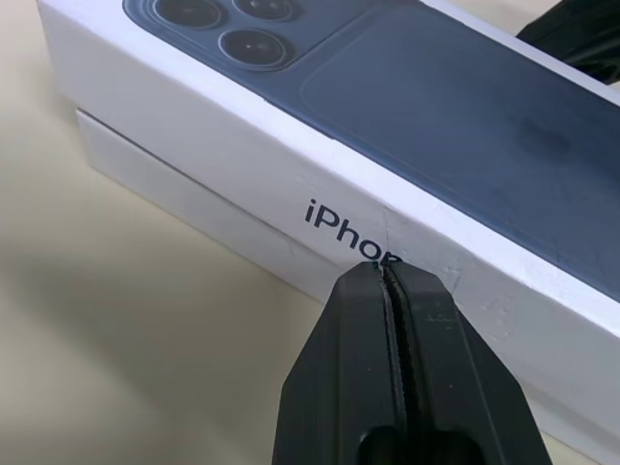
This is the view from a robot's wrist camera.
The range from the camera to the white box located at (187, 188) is 120 millimetres.
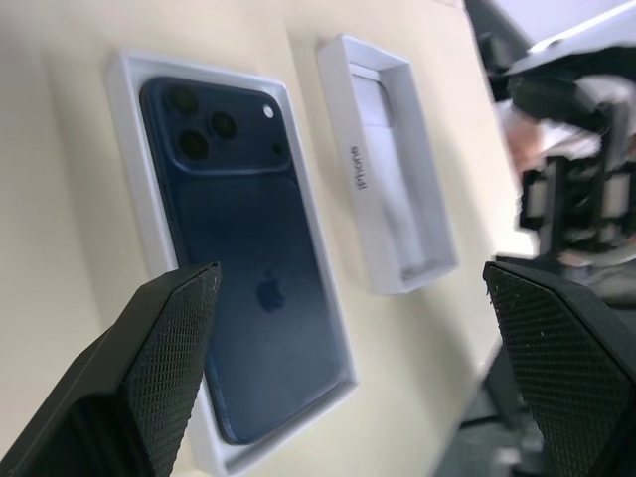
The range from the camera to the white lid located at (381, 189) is 300 millimetres.
